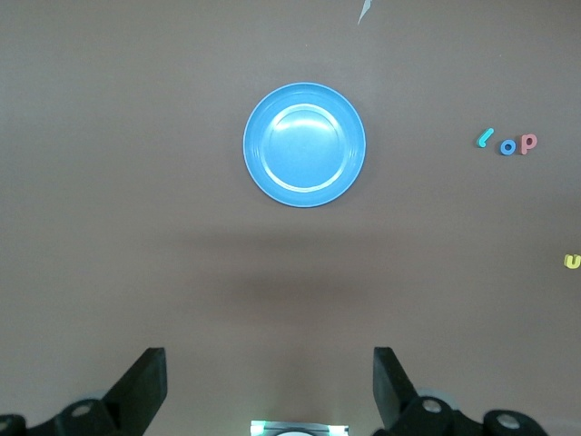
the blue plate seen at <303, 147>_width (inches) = 8
